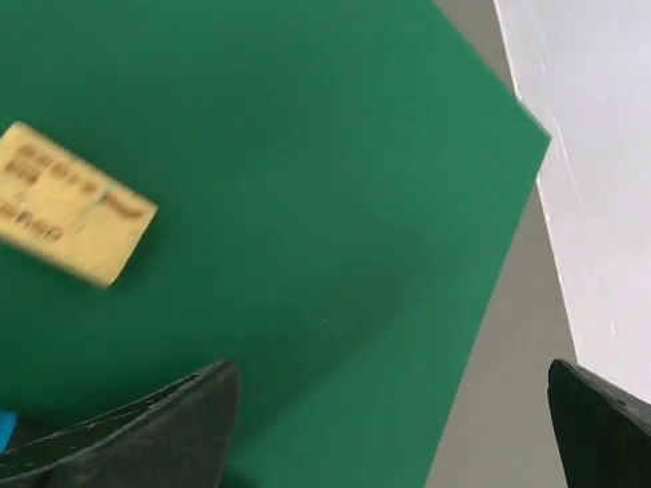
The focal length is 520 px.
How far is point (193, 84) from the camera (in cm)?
13.7
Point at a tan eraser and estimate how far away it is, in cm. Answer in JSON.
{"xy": [45, 201], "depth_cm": 10.8}
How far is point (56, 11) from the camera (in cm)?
11.7
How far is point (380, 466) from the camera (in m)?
0.192
